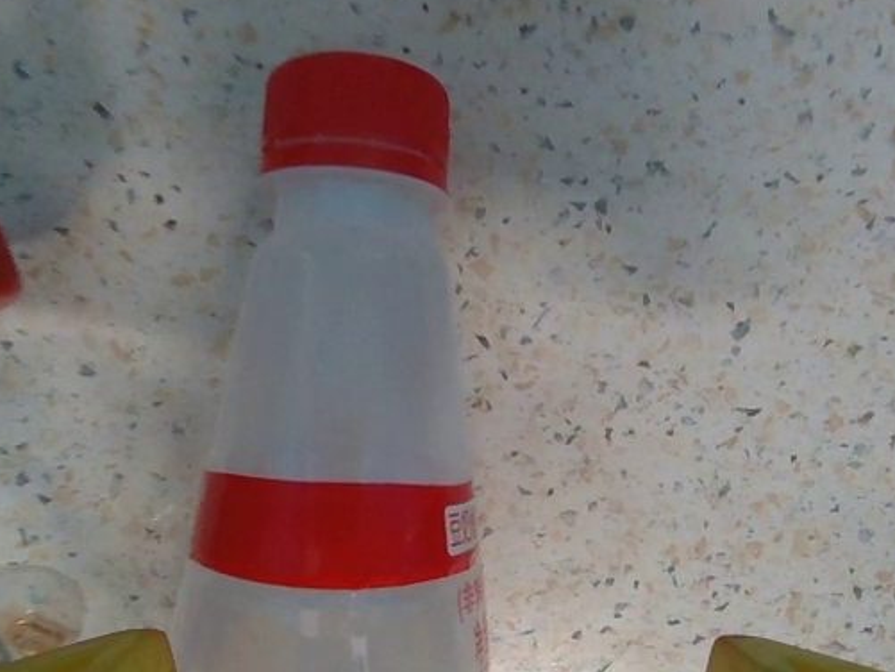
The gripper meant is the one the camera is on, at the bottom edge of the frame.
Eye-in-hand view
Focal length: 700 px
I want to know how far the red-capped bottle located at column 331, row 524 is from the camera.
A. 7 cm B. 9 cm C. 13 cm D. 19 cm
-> B. 9 cm
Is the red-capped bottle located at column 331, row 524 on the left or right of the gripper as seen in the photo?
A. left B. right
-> A. left
